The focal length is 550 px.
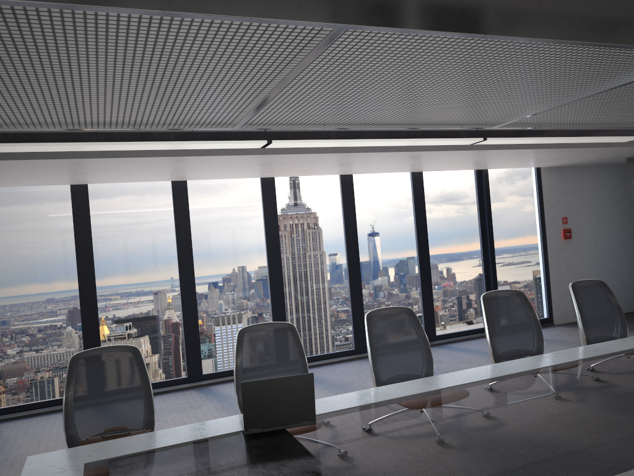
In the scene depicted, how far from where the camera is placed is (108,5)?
1.32m

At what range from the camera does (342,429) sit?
8.94 ft

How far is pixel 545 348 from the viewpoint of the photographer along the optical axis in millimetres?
7335

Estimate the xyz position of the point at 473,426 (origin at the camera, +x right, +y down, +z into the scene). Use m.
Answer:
(0.75, 0.90, 2.62)

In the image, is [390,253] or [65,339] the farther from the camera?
[390,253]

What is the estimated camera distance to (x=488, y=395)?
307 centimetres

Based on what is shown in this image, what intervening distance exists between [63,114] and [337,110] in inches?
48.5

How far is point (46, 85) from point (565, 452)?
7.99 ft

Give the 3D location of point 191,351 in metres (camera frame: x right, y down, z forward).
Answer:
(-1.57, 1.41, 6.83)

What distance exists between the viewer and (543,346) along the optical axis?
170 inches

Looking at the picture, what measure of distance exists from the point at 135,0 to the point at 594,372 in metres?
3.24

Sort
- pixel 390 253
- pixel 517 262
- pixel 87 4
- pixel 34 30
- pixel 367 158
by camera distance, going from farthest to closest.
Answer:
pixel 517 262
pixel 390 253
pixel 367 158
pixel 34 30
pixel 87 4

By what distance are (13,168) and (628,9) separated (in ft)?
15.6

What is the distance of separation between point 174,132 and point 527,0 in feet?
8.85

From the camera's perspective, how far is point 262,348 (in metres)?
3.57

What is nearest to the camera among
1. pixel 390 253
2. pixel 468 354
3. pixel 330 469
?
pixel 330 469

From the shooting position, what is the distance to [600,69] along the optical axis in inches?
92.0

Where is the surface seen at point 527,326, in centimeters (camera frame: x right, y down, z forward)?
(166, 69, 431)

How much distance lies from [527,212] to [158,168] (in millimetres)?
5932

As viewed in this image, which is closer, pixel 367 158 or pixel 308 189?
pixel 367 158

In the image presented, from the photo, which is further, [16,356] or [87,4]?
[16,356]

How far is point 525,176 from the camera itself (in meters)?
8.80

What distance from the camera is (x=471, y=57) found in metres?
2.02
